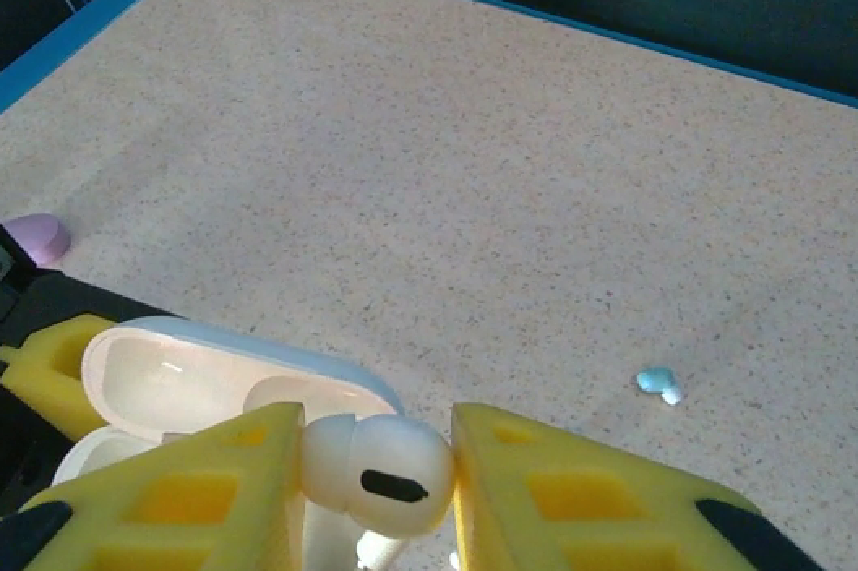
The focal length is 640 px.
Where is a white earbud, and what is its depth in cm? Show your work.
Location: (383, 467)
Edge pixels: (376, 530), (379, 415)
Span in pixels = √((379 − 376)² + (530 − 415)²) = 115 px
Real span ≈ 1.5 cm
Depth = focal length × real span ÷ span in pixels = 640 × 1.5 ÷ 115 = 8.3 cm
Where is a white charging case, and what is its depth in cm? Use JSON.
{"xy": [163, 378], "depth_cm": 11.2}
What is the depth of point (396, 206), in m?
0.52
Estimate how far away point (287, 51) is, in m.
0.65
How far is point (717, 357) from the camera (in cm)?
40.8
